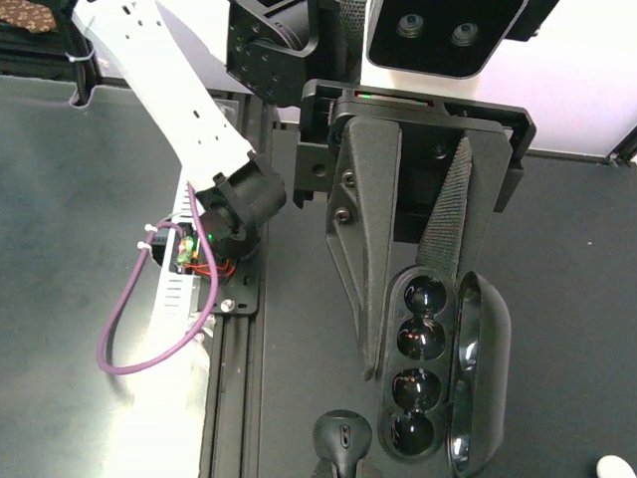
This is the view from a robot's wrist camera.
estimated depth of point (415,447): 0.14 m
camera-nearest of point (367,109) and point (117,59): point (367,109)
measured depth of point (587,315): 0.60 m
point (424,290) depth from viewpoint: 0.15 m
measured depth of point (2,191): 0.57 m
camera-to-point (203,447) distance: 0.44 m
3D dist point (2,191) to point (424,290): 0.62 m
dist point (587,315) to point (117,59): 0.66 m
